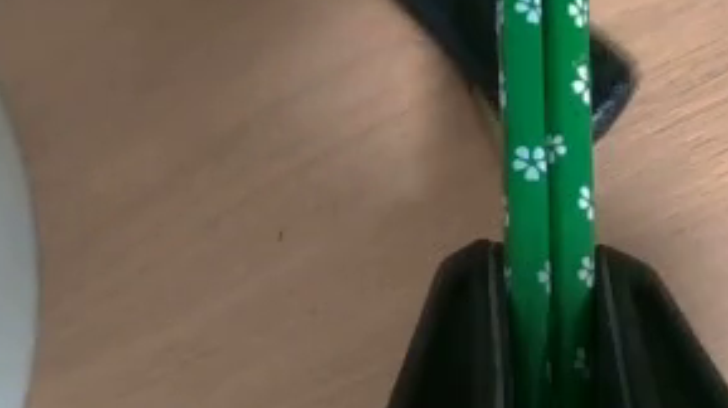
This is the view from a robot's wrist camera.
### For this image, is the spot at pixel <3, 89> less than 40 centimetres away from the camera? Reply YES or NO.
YES.

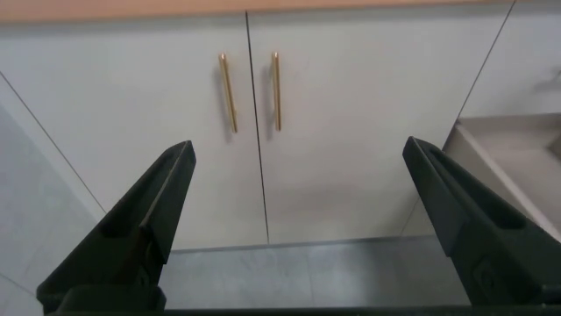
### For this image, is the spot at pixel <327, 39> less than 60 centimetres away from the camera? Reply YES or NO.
YES.

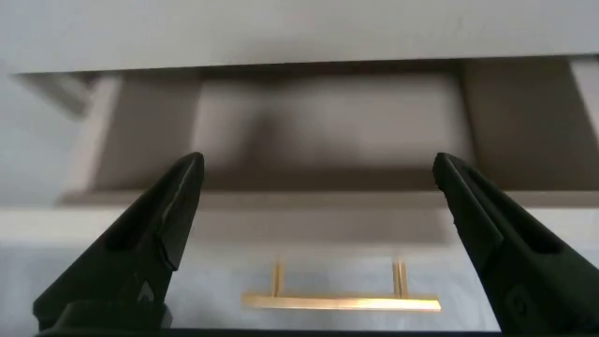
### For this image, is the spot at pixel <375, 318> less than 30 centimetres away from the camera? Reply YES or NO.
NO.

